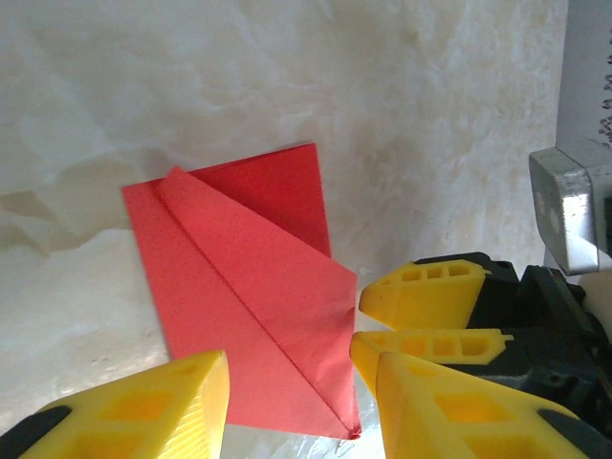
### Please say distance from gripper finger tip until the red paper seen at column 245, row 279.
(A) 21.9 cm
(B) 4.8 cm
(C) 8.0 cm
(D) 13.2 cm
C

